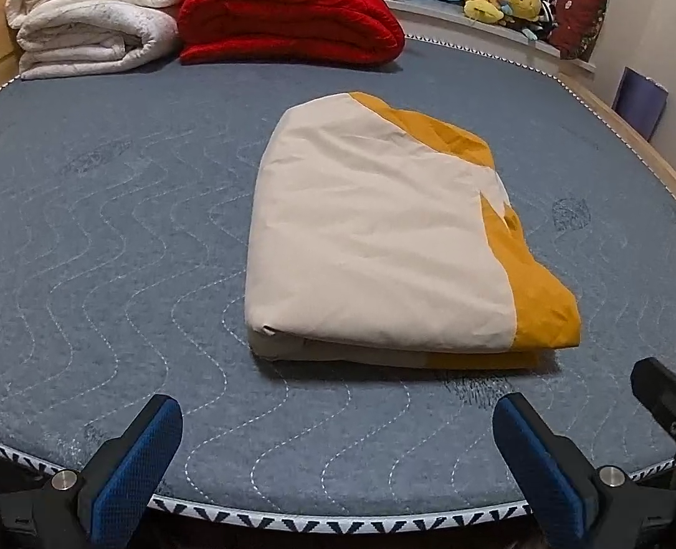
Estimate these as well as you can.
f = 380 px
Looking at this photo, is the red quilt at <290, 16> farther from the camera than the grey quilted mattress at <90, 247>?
Yep.
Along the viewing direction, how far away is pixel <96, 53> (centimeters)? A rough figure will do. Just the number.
75
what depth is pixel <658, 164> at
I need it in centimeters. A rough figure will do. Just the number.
80
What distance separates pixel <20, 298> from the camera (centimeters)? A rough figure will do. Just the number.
32
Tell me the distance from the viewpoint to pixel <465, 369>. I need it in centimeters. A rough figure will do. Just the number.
33
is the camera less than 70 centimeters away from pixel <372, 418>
Yep.
